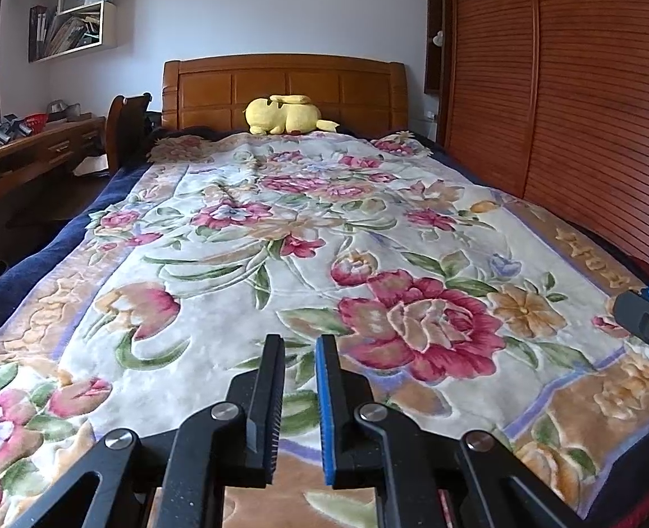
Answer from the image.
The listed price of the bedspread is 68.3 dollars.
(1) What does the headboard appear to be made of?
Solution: Brown wood
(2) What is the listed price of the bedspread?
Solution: The listed price of the bedspread is 68.3 dollars.
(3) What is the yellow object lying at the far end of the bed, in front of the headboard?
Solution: It is a yellow plush toy.
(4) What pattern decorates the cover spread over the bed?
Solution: The cover has a floral pattern with large blossoms and green leaves.
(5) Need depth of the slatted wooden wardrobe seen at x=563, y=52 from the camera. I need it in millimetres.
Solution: 798
